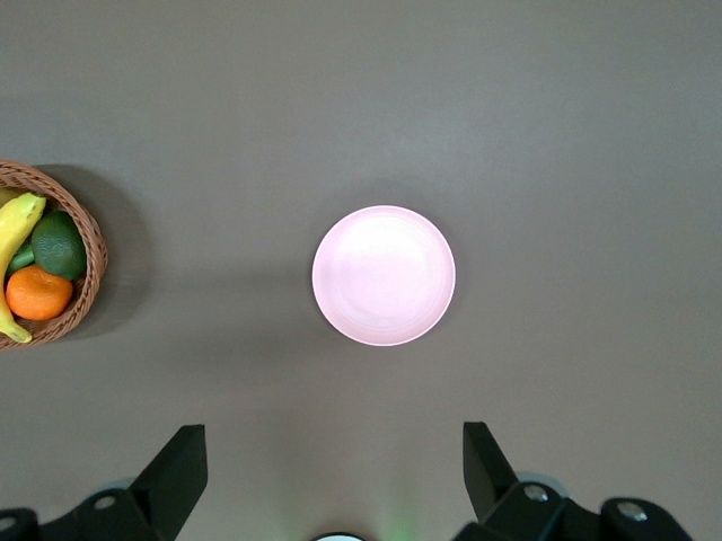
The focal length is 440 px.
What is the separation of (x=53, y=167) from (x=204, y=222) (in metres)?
0.222

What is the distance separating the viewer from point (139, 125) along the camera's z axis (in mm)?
592

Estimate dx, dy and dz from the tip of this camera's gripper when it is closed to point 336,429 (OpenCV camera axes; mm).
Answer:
(-30, 181, 501)

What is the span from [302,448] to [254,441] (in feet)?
0.247

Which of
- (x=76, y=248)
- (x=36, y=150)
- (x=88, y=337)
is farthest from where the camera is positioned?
(x=88, y=337)

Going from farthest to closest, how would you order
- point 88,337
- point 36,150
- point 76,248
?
point 88,337, point 36,150, point 76,248

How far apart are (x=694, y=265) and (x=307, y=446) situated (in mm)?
627

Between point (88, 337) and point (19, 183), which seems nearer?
point (19, 183)

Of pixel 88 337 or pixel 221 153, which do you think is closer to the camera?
pixel 221 153

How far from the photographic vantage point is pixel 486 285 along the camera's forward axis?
0.625 metres

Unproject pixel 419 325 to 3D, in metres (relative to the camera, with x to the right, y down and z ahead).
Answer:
(0.078, 0.074, 0.615)

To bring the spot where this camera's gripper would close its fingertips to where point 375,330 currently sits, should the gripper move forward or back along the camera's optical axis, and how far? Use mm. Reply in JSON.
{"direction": "forward", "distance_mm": 456}

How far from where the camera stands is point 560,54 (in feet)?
1.876

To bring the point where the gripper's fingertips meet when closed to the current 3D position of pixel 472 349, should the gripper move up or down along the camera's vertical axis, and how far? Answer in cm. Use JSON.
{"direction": "down", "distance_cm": 5.5}

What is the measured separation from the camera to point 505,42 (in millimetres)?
570

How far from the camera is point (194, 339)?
2.109 feet

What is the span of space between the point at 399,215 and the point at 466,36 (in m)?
0.250

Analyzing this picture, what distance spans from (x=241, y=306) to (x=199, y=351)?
0.317ft

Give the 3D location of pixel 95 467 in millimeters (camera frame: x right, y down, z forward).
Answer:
(-422, 307, 679)

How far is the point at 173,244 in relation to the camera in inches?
24.38

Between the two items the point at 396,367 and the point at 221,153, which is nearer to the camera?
the point at 221,153

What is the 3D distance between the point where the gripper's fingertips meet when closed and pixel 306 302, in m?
0.474

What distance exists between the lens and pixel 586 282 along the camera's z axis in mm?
623

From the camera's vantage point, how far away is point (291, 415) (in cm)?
66.2

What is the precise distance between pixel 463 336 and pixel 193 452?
21.23 inches

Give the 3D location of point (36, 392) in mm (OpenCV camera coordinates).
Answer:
(-498, 184, 659)

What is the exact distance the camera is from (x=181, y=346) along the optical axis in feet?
2.115
